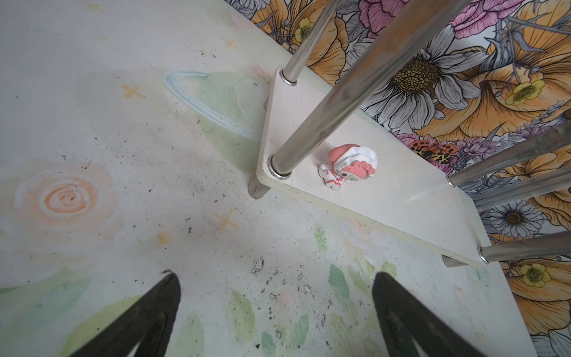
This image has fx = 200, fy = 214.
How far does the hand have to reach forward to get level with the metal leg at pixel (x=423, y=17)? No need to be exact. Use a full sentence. The forward offset of the metal leg at pixel (x=423, y=17) from the gripper's fingertips along the tool axis is 6 cm.
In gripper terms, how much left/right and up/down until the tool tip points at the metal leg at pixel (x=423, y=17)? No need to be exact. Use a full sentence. Before approaching the metal leg at pixel (x=423, y=17), the arm must first move 8 cm to the right and 11 cm up.
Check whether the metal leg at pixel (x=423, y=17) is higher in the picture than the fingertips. Yes.
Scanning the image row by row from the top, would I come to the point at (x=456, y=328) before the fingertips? No.
